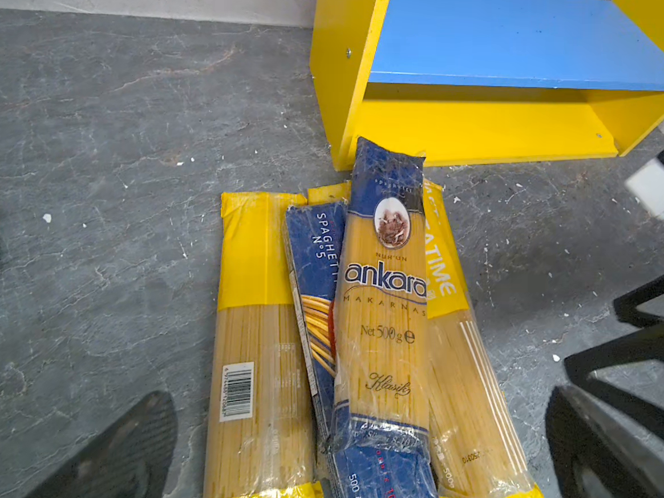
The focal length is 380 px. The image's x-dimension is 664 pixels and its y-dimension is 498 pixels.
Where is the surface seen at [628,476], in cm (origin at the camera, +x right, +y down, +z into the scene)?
(5.4, 3.8, 7.0)

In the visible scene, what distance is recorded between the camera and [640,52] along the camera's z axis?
48.9 cm

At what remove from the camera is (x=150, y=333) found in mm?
363

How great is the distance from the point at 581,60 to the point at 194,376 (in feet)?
1.817

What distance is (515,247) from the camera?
1.543 feet

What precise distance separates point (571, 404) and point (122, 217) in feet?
1.382

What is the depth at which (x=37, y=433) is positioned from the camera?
32.1cm

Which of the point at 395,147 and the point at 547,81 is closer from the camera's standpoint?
the point at 547,81

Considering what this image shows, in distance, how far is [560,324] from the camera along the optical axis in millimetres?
430

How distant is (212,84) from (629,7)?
658 millimetres

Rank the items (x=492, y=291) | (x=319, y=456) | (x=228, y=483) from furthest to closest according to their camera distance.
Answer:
(x=492, y=291) > (x=319, y=456) > (x=228, y=483)

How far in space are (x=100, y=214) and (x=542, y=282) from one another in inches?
19.49

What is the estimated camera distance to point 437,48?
40.0 cm

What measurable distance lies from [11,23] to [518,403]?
74.5 centimetres

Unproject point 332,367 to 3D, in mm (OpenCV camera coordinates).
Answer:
(2, 84, 314)

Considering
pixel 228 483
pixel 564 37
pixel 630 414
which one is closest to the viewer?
pixel 630 414

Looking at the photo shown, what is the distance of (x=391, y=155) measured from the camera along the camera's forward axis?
1.330 ft

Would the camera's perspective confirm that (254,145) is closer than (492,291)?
No

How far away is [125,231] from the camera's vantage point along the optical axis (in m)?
0.402

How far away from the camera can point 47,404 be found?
33.0cm

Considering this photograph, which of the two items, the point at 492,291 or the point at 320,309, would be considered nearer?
the point at 320,309

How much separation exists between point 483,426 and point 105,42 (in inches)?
24.22

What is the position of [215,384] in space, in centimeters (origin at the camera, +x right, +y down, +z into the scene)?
(-9.1, 9.8, 33.0)
